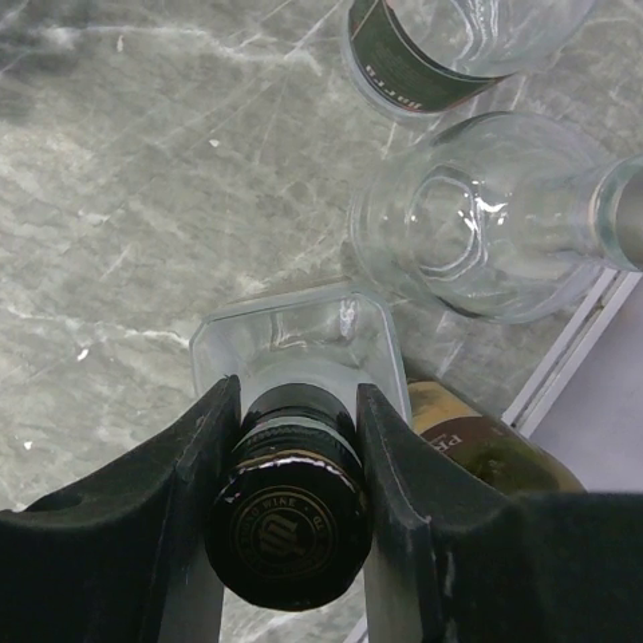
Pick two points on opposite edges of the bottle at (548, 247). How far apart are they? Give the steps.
Actual size: about 8.0 cm
Endpoints: (534, 319), (572, 130)
Size in pixels = sqrt((572 - 534)^2 + (319 - 130)^2) = 193 px
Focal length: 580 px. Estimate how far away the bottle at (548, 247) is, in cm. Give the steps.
Distance from the camera = focal length * actual size / size in pixels = 580 * 8.0 / 193 = 24.0 cm
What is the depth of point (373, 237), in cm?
32.2
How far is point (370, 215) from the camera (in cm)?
32.7
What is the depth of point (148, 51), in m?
0.342
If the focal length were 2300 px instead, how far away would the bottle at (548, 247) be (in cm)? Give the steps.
Distance from the camera = focal length * actual size / size in pixels = 2300 * 8.0 / 193 = 95.3 cm
